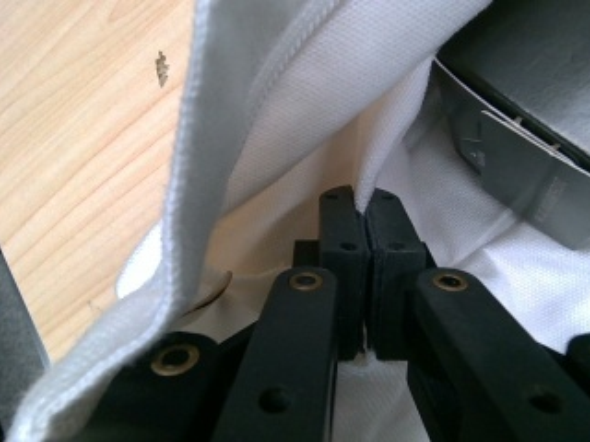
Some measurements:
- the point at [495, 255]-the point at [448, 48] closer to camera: the point at [448, 48]
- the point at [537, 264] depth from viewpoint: 4.2 inches
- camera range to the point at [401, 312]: 3.2 inches
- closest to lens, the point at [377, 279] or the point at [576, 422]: the point at [576, 422]
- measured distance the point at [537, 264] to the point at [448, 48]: 2.6 inches
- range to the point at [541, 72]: 2.8 inches
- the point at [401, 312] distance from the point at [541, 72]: 2.1 inches
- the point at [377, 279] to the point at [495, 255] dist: 1.8 inches
